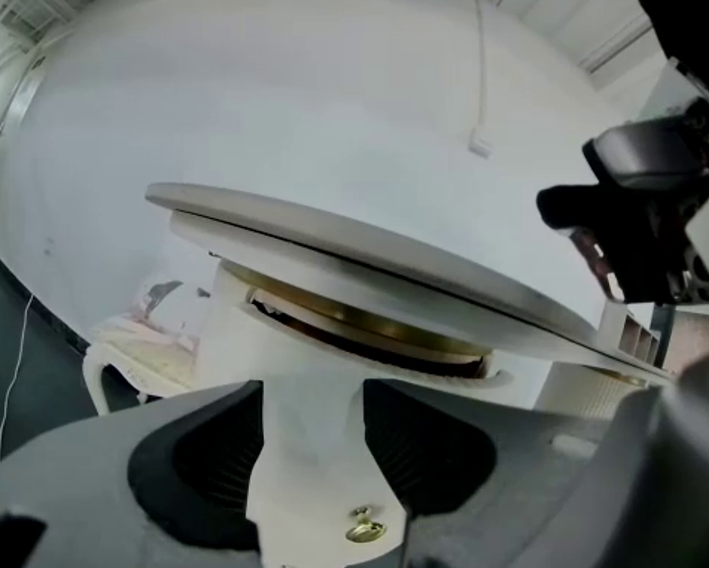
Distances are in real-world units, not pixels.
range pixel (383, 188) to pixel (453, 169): 26.9 centimeters
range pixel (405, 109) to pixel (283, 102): 42.4 centimeters
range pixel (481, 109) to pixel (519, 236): 51.5 centimeters
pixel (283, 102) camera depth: 60.5 centimeters
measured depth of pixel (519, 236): 75.6 centimeters
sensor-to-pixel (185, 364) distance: 40.9 centimeters
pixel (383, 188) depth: 67.0 centimeters
